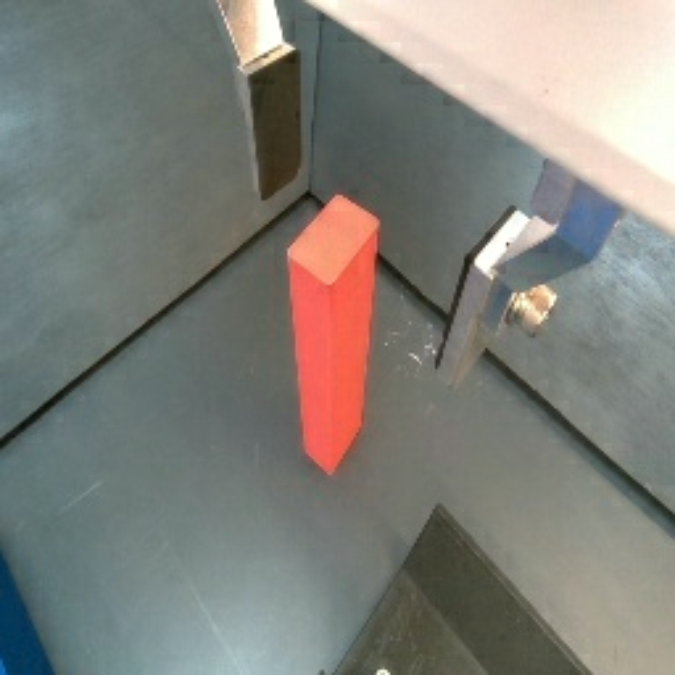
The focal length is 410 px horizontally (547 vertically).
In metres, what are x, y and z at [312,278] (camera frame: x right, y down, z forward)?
(-0.008, -0.021, 0.183)

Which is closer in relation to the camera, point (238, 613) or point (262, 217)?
point (238, 613)

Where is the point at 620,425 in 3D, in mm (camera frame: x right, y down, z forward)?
(206, 45, 289)

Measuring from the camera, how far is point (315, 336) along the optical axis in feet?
0.678

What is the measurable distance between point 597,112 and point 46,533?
0.340 m

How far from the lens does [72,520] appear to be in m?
0.281

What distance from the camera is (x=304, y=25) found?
0.397 meters

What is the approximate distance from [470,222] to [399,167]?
0.077m

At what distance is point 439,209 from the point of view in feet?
1.172

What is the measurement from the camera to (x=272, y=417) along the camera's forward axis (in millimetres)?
318

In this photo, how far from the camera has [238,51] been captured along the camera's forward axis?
0.117m

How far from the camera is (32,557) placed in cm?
27.0

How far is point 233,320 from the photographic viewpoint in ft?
1.187

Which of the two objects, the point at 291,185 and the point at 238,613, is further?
the point at 291,185

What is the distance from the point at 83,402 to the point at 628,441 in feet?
1.334

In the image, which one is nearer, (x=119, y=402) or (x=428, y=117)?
(x=119, y=402)

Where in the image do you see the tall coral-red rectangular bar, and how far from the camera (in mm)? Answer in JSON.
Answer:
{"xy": [330, 330], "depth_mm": 197}

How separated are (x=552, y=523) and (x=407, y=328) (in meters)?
0.154
